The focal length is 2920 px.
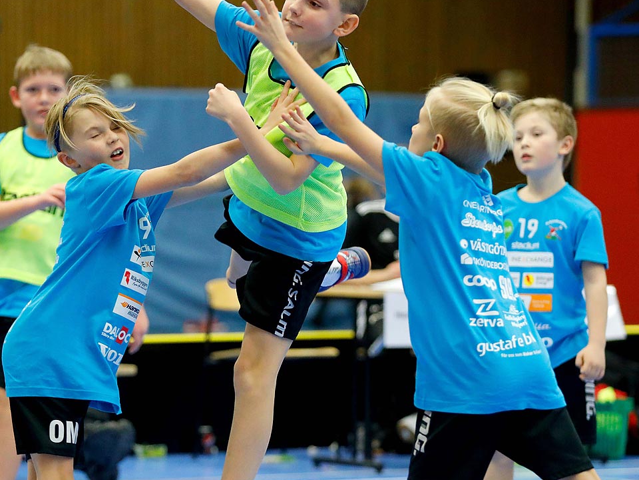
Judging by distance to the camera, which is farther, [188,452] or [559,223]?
[188,452]

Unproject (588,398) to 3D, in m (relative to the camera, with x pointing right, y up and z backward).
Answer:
(0.92, -0.54, -10.06)

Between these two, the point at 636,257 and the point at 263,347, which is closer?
the point at 263,347

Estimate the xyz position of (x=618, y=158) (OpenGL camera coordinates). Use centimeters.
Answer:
(285, 78, -2796)

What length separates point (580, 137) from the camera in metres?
28.4

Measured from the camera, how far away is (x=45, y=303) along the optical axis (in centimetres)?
720

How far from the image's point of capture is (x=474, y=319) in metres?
7.14

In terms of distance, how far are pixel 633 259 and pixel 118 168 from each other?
20969 mm

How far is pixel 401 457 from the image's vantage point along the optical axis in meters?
17.4

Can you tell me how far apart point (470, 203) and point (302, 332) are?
12.9 meters

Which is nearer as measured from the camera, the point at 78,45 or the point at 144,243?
the point at 144,243

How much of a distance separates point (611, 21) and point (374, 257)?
38.3 ft

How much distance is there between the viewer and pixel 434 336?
7180mm

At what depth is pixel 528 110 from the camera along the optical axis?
1000 centimetres

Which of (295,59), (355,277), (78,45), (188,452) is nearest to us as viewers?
(295,59)

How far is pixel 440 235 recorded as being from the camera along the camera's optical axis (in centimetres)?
713

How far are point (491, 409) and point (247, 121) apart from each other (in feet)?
3.04

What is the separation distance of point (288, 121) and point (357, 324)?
920 centimetres

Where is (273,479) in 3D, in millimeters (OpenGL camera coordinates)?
(-242, -1252, -15266)

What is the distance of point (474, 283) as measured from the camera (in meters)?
7.20

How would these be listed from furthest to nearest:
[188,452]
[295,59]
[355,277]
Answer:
1. [188,452]
2. [355,277]
3. [295,59]

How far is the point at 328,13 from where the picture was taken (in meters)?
7.77

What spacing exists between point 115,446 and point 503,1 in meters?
18.6
